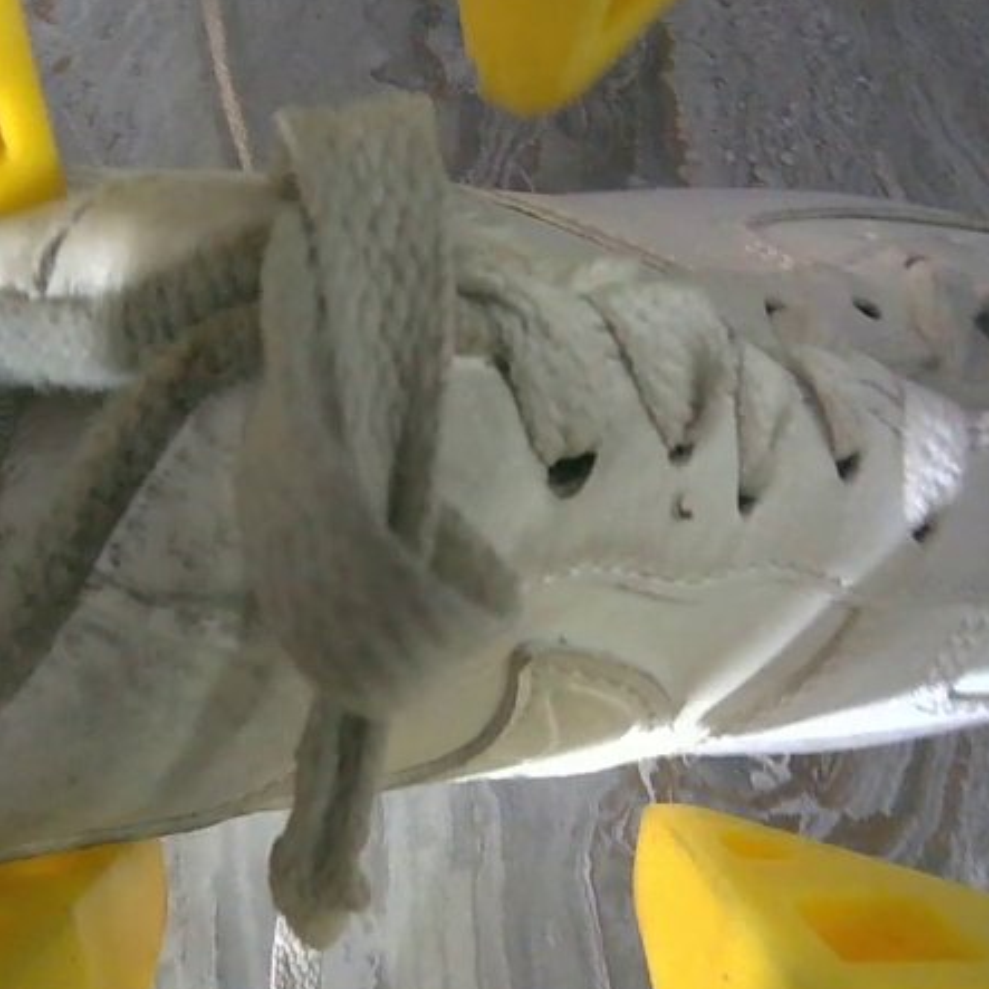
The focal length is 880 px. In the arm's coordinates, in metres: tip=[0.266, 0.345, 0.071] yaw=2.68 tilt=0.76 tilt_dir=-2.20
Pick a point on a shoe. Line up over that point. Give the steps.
Shoe: pixel (161, 501)
Spot straight below the gripper: (351, 833)
Offset right in the image: about -0.022 m
Offset up in the image: about 0.022 m
Image right, in the arm's axes = (cos(yaw), sin(yaw)) = (cos(2.68), sin(2.68)) = (-0.895, 0.445)
Image up, in the arm's axes = (-sin(yaw), cos(yaw)) = (-0.445, -0.895)
Move = offset right * image right + offset up * image up = -0.022 * (-0.895, 0.445) + 0.022 * (-0.445, -0.895) = (0.010, -0.029) m
Target = tip + move = (0.266, 0.345) + (0.010, -0.029) = (0.276, 0.316) m
Length of the move = sqrt(0.010^2 + (-0.029)^2) = 0.031 m
Lined up already (within 0.02 m)? 0.031 >= 0.02, so no
